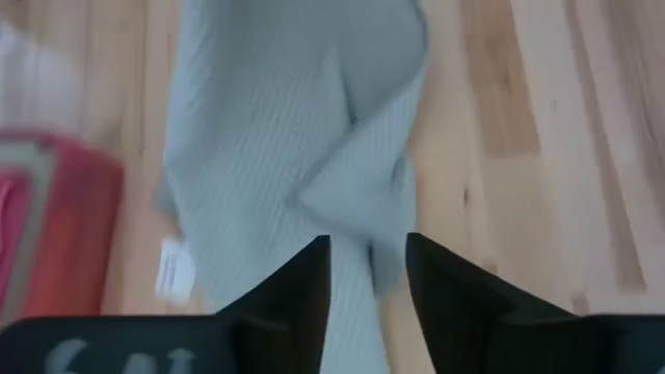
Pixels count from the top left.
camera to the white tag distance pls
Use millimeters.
Approx. 286 millimetres.
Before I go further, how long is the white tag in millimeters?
Approx. 51 millimetres.
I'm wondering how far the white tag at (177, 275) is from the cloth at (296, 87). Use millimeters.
Approx. 191 millimetres.
